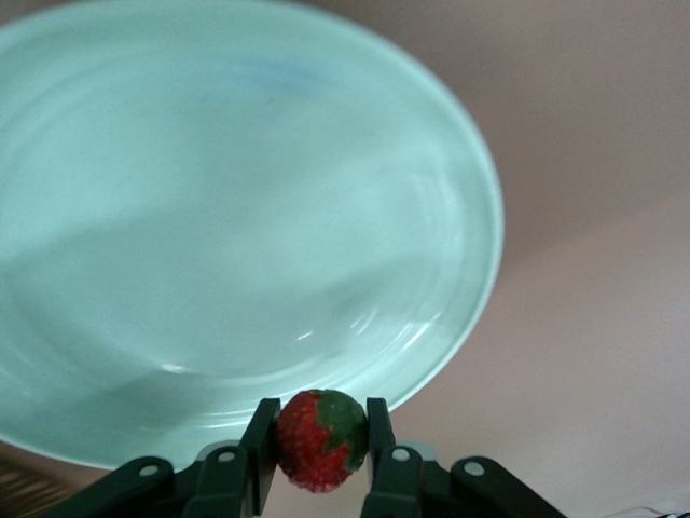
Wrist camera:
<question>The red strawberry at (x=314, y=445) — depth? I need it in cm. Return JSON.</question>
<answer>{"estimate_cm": 12.9}</answer>
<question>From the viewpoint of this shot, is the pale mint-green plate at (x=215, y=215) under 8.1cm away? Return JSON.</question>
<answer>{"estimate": false}</answer>
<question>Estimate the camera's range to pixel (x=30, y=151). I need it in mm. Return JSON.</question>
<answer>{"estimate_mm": 114}</answer>
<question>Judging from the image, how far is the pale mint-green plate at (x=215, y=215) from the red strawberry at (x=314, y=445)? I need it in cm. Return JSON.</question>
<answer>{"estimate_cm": 8.2}</answer>
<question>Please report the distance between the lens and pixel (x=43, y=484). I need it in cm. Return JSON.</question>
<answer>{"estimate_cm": 21.3}</answer>
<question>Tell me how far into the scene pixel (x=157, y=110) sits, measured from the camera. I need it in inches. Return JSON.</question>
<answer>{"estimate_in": 4.6}</answer>
